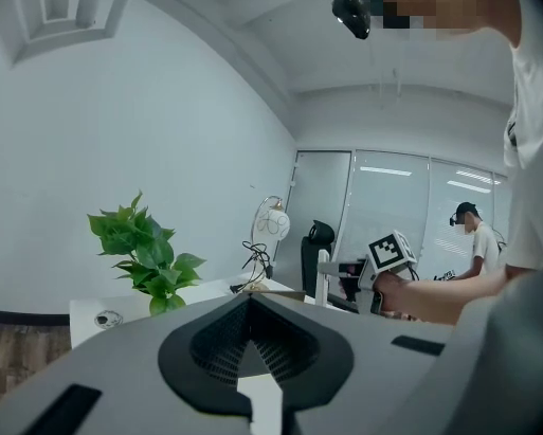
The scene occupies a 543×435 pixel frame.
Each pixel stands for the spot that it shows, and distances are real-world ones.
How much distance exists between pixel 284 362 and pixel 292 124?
331.3cm

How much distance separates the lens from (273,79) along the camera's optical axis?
2065 mm

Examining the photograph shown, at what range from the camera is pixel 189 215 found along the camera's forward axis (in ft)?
4.111

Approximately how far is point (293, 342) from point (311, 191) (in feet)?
8.584

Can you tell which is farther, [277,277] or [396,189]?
[277,277]

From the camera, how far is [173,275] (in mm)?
226

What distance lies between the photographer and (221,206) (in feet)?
5.093

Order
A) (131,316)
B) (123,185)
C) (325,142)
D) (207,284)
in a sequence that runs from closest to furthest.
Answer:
1. (131,316)
2. (207,284)
3. (123,185)
4. (325,142)

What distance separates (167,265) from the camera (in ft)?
1.032

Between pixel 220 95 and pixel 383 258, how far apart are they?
172.4 centimetres

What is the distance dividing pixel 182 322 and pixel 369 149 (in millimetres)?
2791

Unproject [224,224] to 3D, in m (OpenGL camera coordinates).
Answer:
(-0.489, -0.079, -1.634)

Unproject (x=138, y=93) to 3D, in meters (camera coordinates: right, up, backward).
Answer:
(-0.852, 0.841, -0.678)

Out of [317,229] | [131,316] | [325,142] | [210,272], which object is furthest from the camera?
[325,142]

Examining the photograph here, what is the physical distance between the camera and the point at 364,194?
2.169 m

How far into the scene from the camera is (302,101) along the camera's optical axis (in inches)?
107.58

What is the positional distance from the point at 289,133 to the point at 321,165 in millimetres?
733

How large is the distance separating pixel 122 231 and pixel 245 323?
319 mm

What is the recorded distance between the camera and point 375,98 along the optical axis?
82.52 inches

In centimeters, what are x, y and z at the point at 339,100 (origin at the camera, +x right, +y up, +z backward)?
(124.3, 204.4, -238.9)

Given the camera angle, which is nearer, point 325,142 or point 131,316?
point 131,316

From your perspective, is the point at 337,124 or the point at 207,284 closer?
the point at 207,284

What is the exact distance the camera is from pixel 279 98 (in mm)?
2374
